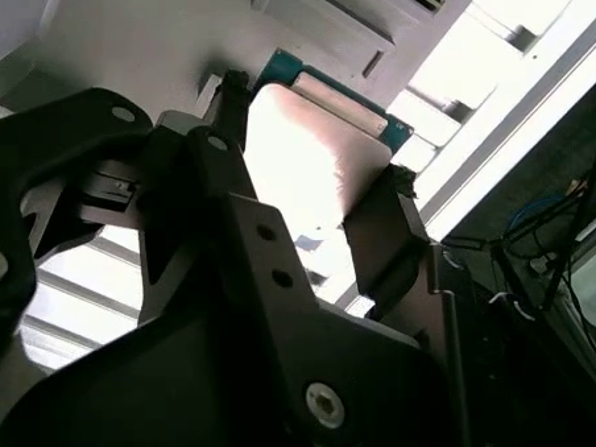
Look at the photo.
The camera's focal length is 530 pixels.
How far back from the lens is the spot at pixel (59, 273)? Approximately 0.293 metres
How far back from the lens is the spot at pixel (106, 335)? Approximately 0.323 metres
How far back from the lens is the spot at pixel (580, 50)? Approximately 0.225 metres
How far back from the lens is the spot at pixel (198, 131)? Approximately 0.108 metres
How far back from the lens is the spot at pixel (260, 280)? Approximately 0.077 metres
